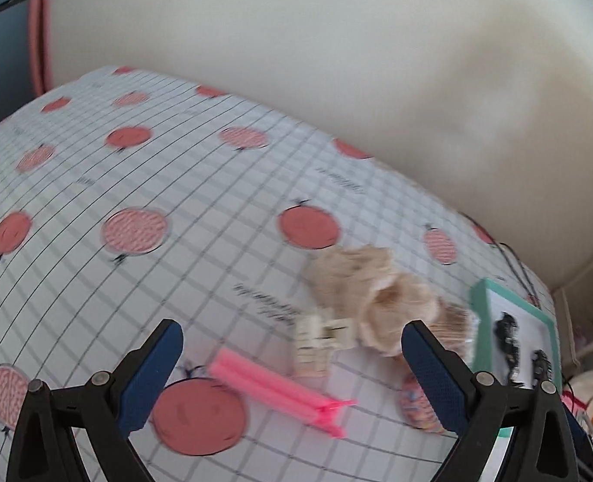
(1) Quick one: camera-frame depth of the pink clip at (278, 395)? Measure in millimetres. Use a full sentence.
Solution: The depth at the pink clip at (278, 395) is 175 millimeters.
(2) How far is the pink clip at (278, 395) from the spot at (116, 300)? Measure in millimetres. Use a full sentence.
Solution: Measured in 3D, the distance from the pink clip at (278, 395) to the spot at (116, 300) is 147 millimeters.
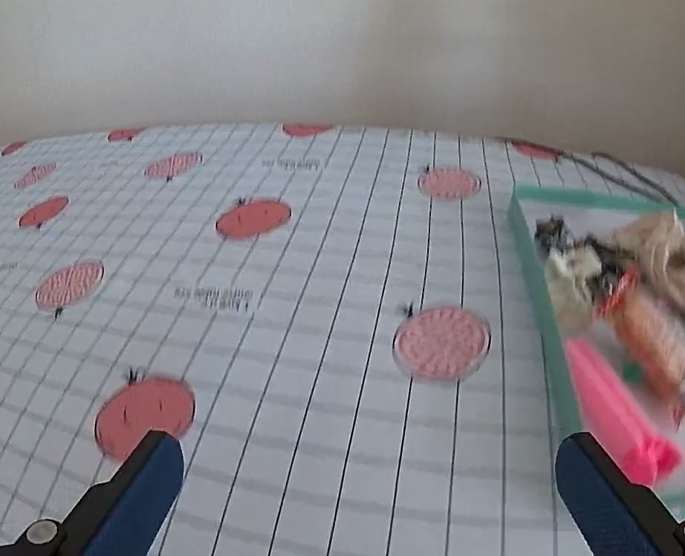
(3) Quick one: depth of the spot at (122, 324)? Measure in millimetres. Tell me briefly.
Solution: The depth at the spot at (122, 324) is 313 millimeters.
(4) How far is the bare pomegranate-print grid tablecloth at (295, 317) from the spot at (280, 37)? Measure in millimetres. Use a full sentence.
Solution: Measured in 3D, the distance from the bare pomegranate-print grid tablecloth at (295, 317) to the spot at (280, 37) is 382 millimeters.
